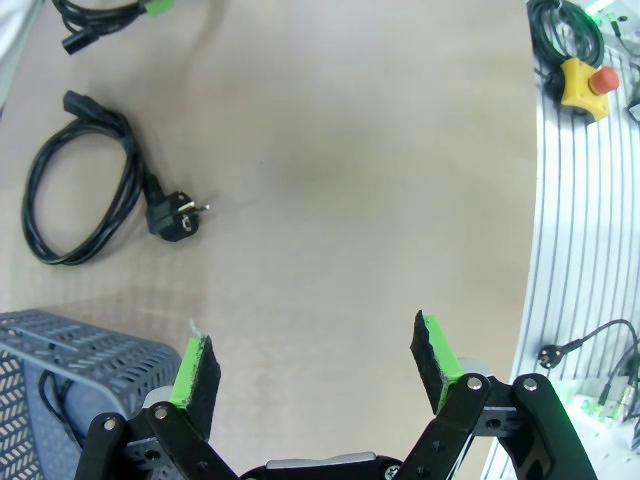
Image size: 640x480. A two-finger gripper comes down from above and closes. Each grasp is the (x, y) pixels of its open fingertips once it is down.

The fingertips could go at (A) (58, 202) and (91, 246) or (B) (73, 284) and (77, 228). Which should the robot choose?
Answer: B

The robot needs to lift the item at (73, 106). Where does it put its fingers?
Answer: [[111, 181], [120, 267]]

